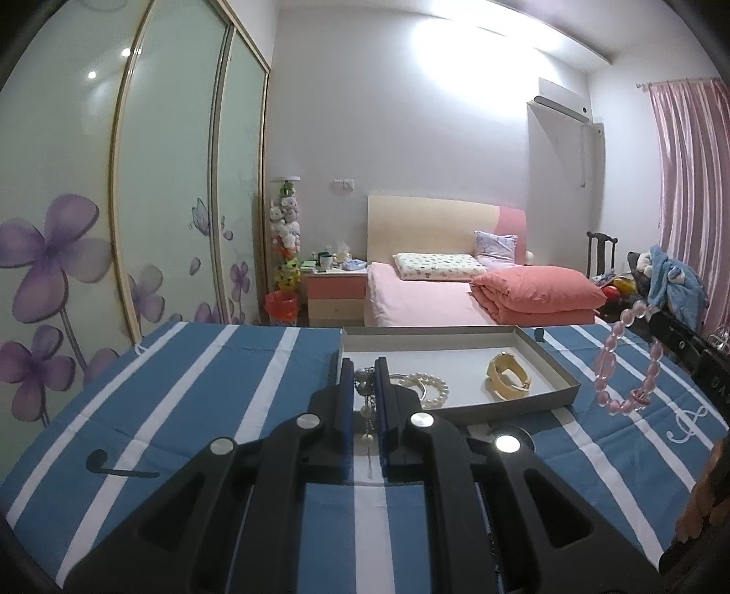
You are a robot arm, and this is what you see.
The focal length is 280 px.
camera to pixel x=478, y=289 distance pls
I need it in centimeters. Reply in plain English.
Roughly 159 cm.
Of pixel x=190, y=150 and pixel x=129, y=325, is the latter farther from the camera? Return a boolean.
False
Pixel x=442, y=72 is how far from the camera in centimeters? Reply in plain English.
I'd estimate 185 cm.
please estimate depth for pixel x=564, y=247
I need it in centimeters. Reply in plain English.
Roughly 238 cm from the viewpoint.
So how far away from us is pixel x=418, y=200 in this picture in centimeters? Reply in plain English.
About 218 cm from the camera.
